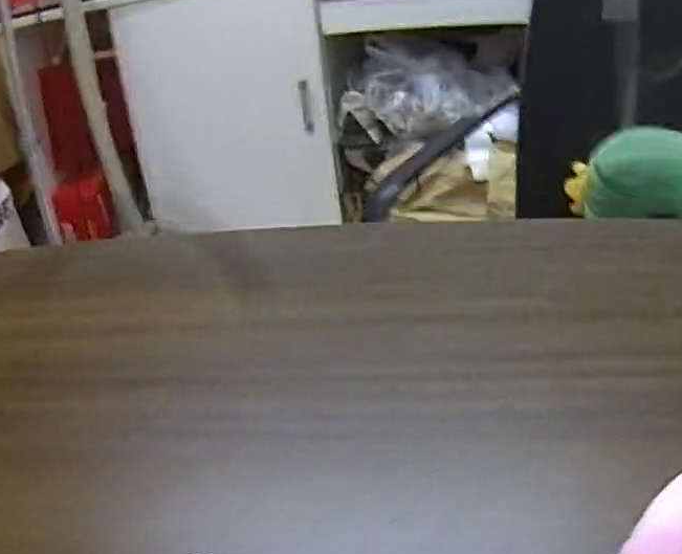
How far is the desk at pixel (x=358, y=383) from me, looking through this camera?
377mm
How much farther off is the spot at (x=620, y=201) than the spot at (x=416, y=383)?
598mm
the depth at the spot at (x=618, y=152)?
951mm
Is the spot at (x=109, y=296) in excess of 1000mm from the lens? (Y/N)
N
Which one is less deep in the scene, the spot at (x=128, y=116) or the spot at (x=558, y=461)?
the spot at (x=558, y=461)
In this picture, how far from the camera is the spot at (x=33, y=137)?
1597mm
